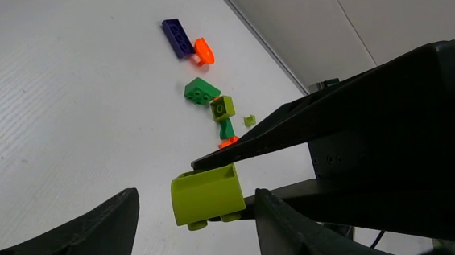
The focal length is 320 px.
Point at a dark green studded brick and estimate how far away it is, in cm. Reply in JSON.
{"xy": [200, 92], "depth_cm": 46.9}
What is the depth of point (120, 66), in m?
0.421
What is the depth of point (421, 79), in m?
0.113
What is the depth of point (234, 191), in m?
0.141
